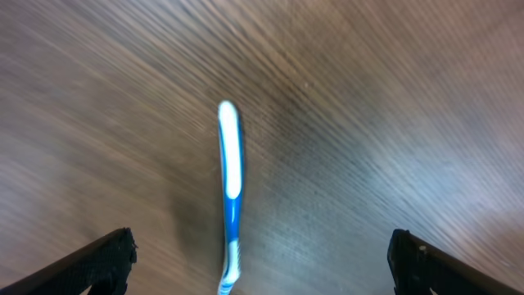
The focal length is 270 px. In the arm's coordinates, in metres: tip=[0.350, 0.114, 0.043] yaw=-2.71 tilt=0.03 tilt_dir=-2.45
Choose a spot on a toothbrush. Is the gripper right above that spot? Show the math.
Toothbrush: pixel (230, 135)
Going straight down, the gripper lands at: (257, 165)
Error right in the image ≈ -0.014 m
Error up in the image ≈ 0.021 m
Image right, in the arm's axes = (cos(yaw), sin(yaw)) = (cos(-2.71), sin(-2.71)) = (-0.908, -0.418)
Image up, in the arm's axes = (-sin(yaw), cos(yaw)) = (0.418, -0.908)
Move = error right × image right + error up × image up = -0.014 × (-0.908, -0.418) + 0.021 × (0.418, -0.908) = (0.021, -0.013) m
New position = tip + move = (0.350, 0.114) + (0.021, -0.013) = (0.371, 0.101) m
Length of the move = √(0.021² + (-0.013)²) = 0.025 m
Lined up (within 0.02 m)? 0.025 ≥ 0.02, so no
